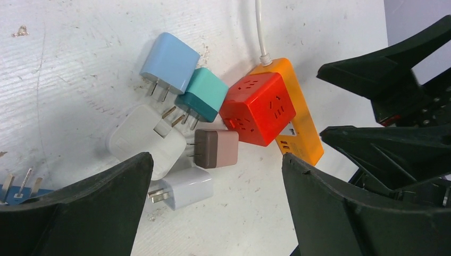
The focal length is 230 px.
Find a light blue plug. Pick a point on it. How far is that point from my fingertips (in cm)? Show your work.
Where the fingertips would meet: at (216, 157), depth ≈ 14.9 cm
Light blue plug: at (173, 58), depth ≈ 21.0 cm
Ahead = object depth − fingertip depth = 21.0 − 14.9 = 6.1 cm
Right of the fingertips ≈ -4.2 cm
Down from the fingertips ≈ -8.3 cm
Straight-line distance = √(ahead² + right² + down²) = √(6.1² + (-4.2)² + (-8.3)²) = 11.1 cm
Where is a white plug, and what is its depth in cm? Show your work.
Location: (143, 133)
Edges: (125, 116), (178, 157)
Span in pixels = √((178 − 125)² + (157 − 116)²) = 67 px
Actual span ≈ 6.4 cm
Distance = focal length × actual span / span in pixels = 230 × 6.4 / 67 = 22.0 cm
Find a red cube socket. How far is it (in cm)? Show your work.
Location: (257, 112)
Edges: (234, 130), (284, 82)
Span in pixels = √((284 − 234)² + (130 − 82)²) = 69 px
Actual span ≈ 7.7 cm
Distance = focal length × actual span / span in pixels = 230 × 7.7 / 69 = 25.7 cm
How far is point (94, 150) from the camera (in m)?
0.203
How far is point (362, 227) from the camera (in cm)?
6.1
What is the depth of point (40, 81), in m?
0.176
